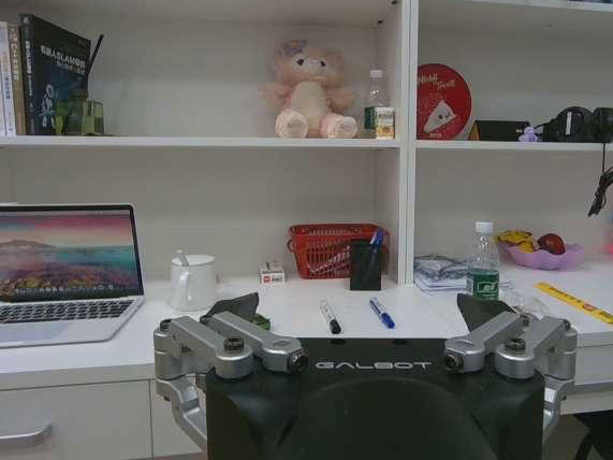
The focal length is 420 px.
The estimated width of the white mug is nine centimetres.
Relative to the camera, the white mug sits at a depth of eighty-one centimetres.
